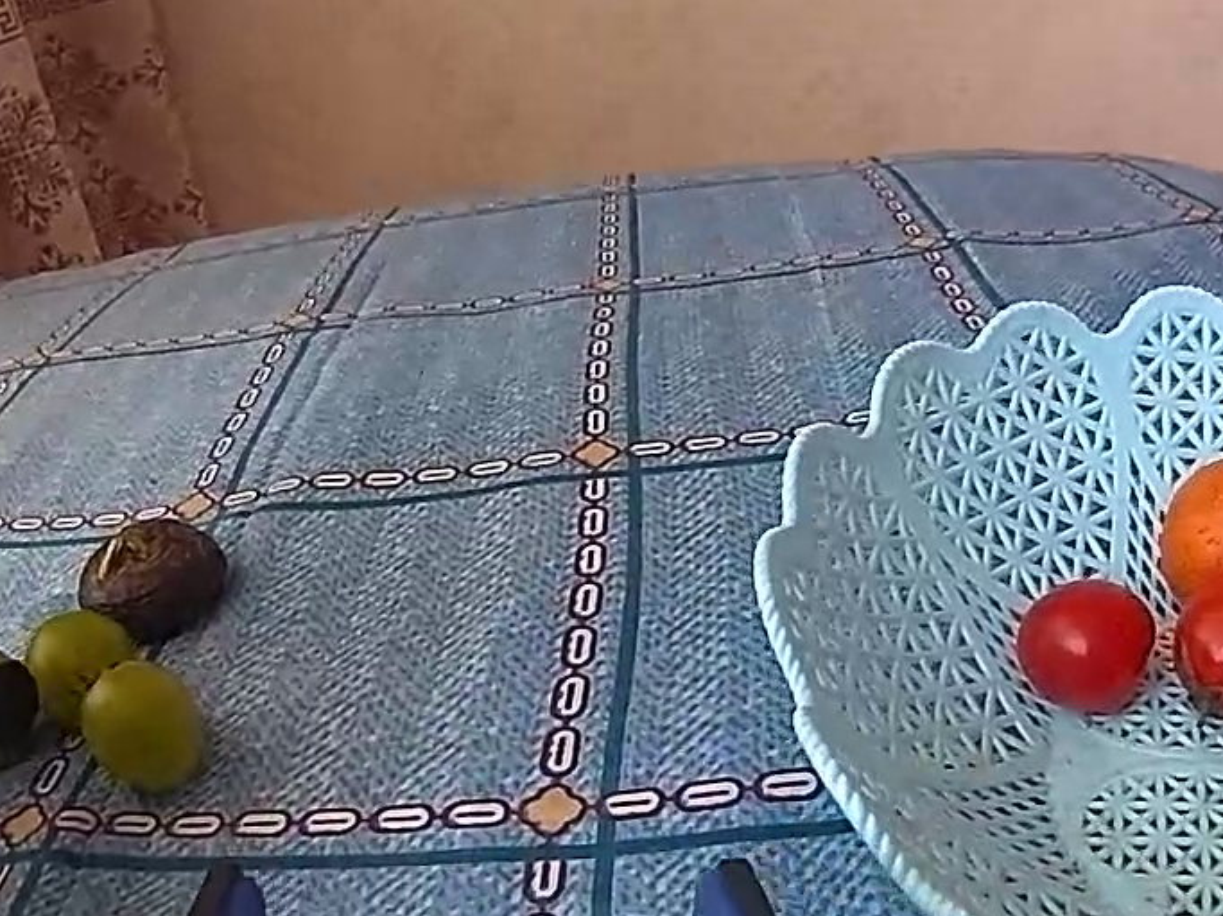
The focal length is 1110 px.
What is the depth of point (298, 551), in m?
0.31
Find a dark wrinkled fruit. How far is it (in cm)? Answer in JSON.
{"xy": [153, 578], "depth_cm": 28.3}
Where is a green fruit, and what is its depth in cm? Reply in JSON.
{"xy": [144, 730], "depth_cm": 23.5}
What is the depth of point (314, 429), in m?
0.35
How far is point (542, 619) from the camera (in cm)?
26.4
